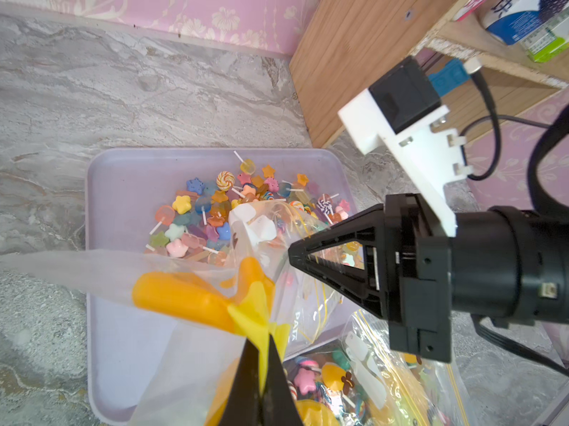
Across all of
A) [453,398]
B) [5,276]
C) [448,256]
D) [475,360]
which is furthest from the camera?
[475,360]

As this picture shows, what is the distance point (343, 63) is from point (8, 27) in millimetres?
457

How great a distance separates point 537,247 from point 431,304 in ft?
0.191

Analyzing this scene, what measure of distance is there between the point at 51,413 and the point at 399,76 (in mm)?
353

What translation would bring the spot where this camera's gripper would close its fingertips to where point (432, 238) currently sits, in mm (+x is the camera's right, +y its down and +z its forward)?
(80, -38, 27)

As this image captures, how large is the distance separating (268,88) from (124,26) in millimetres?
251

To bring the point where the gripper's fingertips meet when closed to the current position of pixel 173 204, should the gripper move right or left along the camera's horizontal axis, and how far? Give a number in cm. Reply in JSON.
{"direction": "left", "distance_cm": 12.7}

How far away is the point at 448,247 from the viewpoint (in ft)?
0.390

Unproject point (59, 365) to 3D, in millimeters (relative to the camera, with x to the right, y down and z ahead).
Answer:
(-205, 130, 199)

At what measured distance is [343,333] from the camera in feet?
0.988

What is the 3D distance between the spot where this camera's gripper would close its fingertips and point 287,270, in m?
0.120

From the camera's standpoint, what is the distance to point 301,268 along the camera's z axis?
0.656 feet

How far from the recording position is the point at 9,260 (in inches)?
8.05

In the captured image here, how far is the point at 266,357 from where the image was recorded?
7.9 centimetres

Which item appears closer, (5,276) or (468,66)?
(468,66)

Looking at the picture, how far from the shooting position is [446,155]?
0.149 m

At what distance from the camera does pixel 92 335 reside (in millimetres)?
211

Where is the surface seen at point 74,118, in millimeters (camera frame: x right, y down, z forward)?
(-265, -112, 273)

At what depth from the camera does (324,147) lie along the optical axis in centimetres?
42.7

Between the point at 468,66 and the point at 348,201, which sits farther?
the point at 348,201

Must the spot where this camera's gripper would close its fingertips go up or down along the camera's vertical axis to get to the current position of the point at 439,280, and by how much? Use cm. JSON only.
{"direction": "up", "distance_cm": 1.9}

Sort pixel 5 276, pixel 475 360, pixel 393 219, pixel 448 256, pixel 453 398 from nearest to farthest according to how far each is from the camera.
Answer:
pixel 448 256 → pixel 393 219 → pixel 5 276 → pixel 453 398 → pixel 475 360

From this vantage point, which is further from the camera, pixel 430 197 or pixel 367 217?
pixel 367 217

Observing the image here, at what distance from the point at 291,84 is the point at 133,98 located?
292 millimetres

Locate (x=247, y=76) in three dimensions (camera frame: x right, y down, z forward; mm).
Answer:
(-70, -236, 433)

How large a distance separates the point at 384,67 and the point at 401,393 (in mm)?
363

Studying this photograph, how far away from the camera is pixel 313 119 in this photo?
1.430 feet
